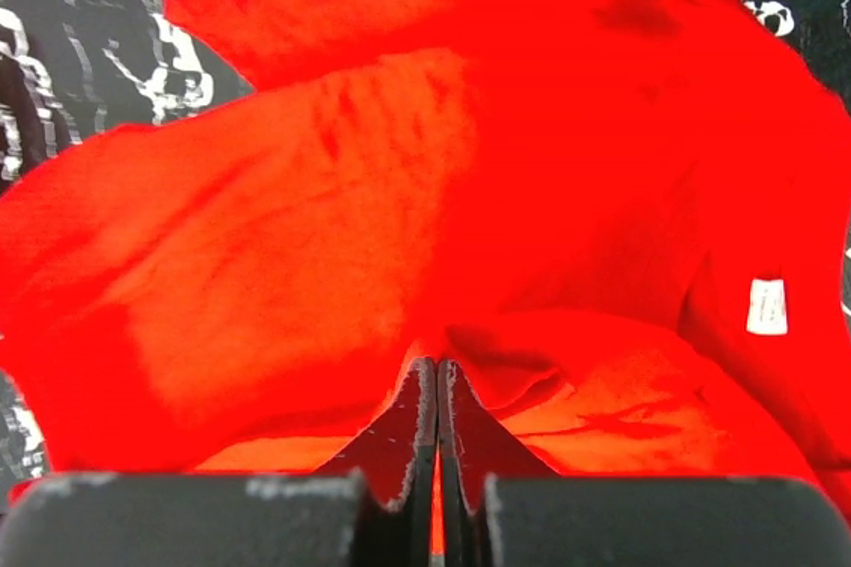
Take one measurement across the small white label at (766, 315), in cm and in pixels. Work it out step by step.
Physical span ≈ 2.6 cm
Edges: (766, 280), (766, 334)
Apparent span = 334 − 280 = 54 px
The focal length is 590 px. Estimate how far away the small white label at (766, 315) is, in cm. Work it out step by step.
Distance = focal length × physical span ÷ apparent span = 590 × 2.6 ÷ 54 = 28.4 cm
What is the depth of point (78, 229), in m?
0.44
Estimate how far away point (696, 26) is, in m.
0.27
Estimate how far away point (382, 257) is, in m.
0.36
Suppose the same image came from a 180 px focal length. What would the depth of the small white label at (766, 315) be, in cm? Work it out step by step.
Distance = focal length × physical span ÷ apparent span = 180 × 2.6 ÷ 54 = 8.7 cm
